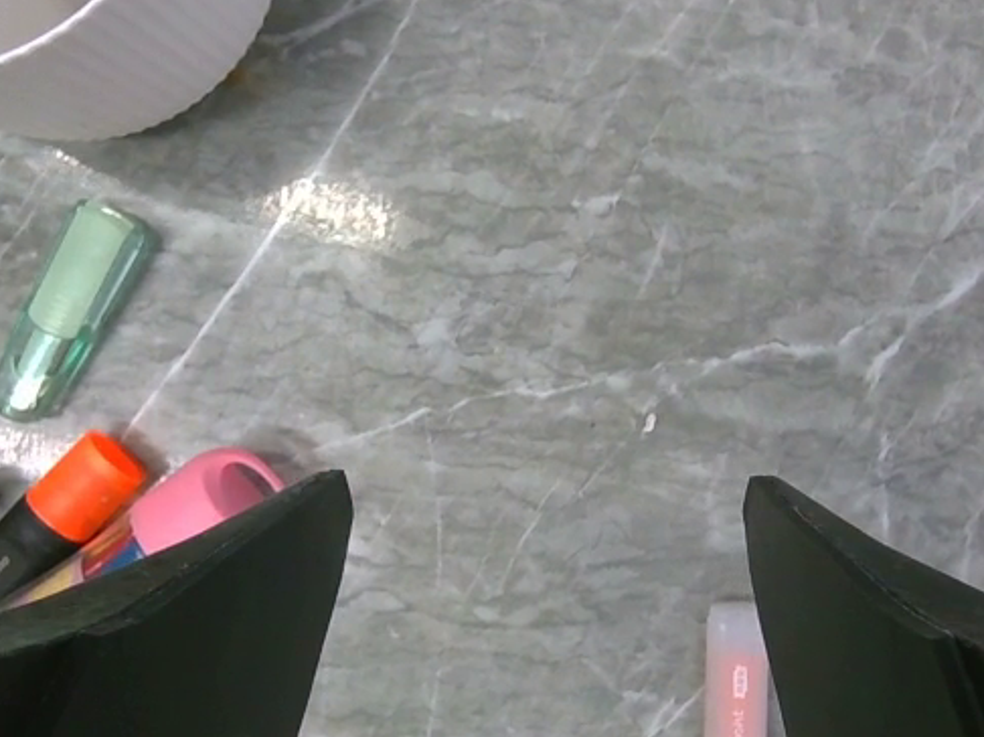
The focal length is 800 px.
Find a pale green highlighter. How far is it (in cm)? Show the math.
Location: (102, 250)
Opposite edges: (2, 414), (123, 213)
Size in the image = sqrt((123 - 2)^2 + (414 - 213)^2) = 235 px
Real size: about 8.6 cm
Distance = focal length * real size / size in the image = 800 * 8.6 / 235 = 29.3 cm
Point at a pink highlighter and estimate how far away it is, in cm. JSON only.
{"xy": [219, 482], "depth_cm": 26.6}
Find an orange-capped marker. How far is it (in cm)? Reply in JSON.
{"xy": [90, 486], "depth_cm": 28.1}
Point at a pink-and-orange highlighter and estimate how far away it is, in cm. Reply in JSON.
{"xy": [738, 689], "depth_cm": 29.7}
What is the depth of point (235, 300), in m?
0.294
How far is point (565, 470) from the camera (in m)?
0.302
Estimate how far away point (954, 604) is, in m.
0.086
